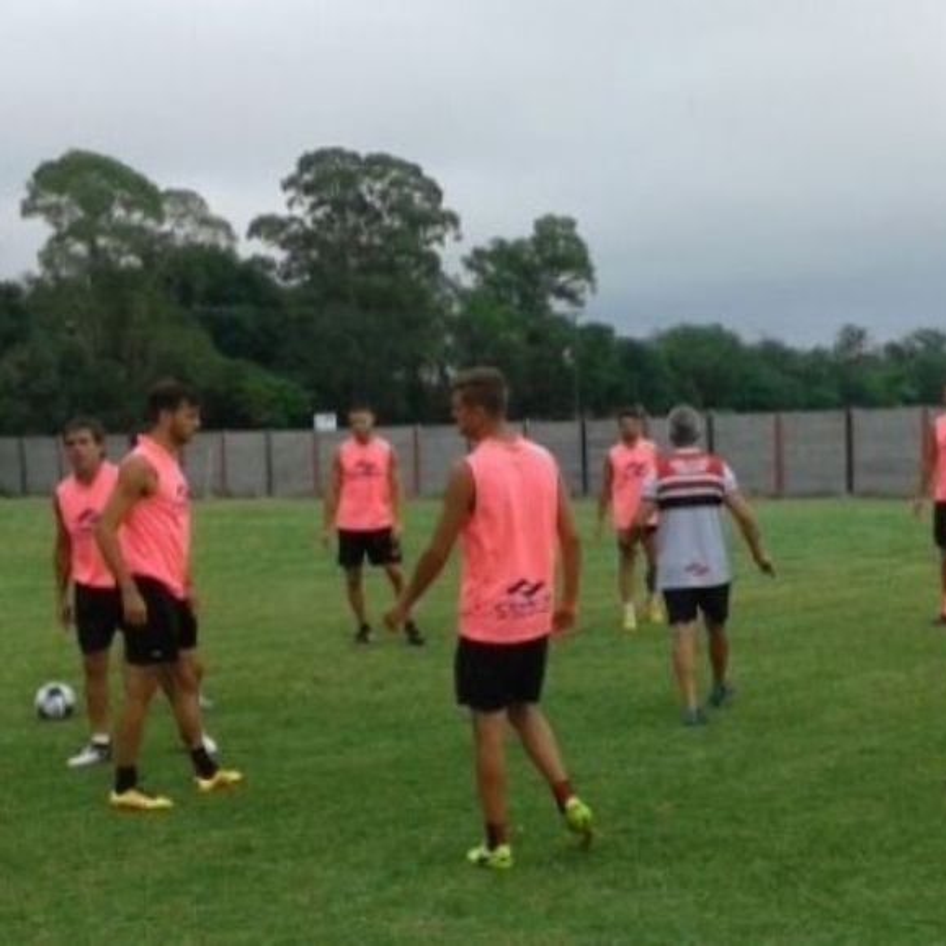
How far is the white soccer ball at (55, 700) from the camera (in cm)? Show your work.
Opposite edges: (33, 700), (76, 700)
Actual size: about 28.9 cm
Size in pixels = 76 - 33 = 43 px
Focal length: about 1930 px
Distance = focal length * actual size / size in pixels = 1930 * 28.9 / 43 = 1297.1 cm
